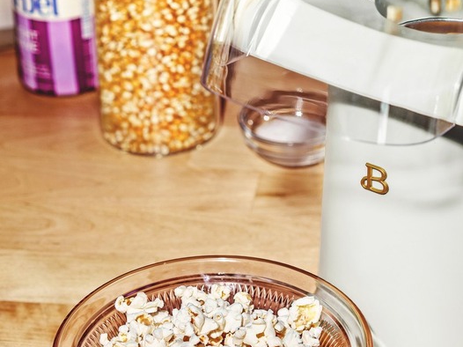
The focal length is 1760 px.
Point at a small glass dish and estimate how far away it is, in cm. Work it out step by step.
Pixel: (286, 127)
Edges: (238, 121), (325, 132)
Apparent span = sqrt((325 - 238)^2 + (132 - 121)^2) = 88 px
Real span ≈ 5.6 cm
Distance from the camera = focal length * real span / apparent span = 1760 * 5.6 / 88 = 112.0 cm
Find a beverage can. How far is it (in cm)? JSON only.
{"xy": [54, 4], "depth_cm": 115.3}
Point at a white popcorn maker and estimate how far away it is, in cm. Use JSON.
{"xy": [419, 82], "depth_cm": 84.1}
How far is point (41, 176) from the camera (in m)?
1.115
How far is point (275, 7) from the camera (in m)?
0.879
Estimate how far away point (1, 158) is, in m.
1.134
